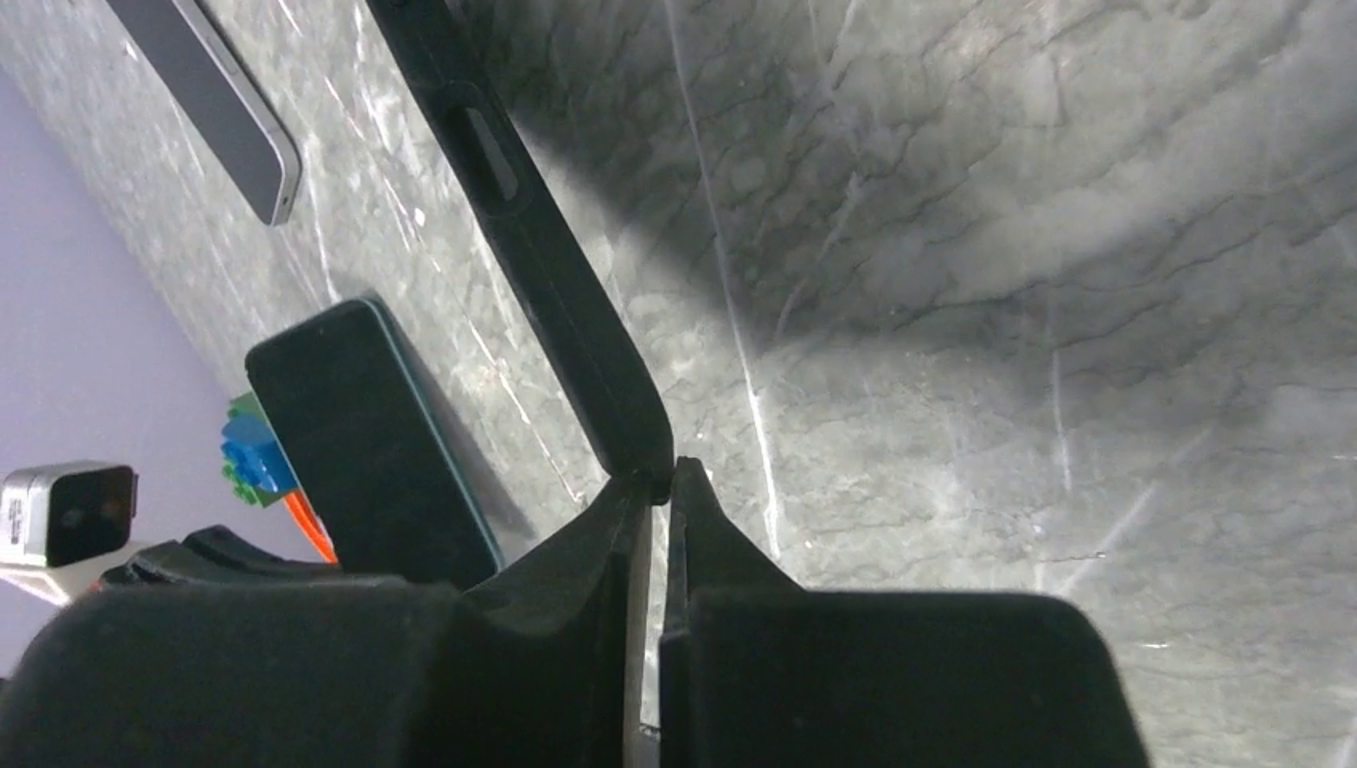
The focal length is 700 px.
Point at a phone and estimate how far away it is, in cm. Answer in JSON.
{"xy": [383, 480], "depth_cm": 31.7}
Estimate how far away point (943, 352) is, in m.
0.144
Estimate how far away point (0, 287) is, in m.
0.591
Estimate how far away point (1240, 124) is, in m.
0.097
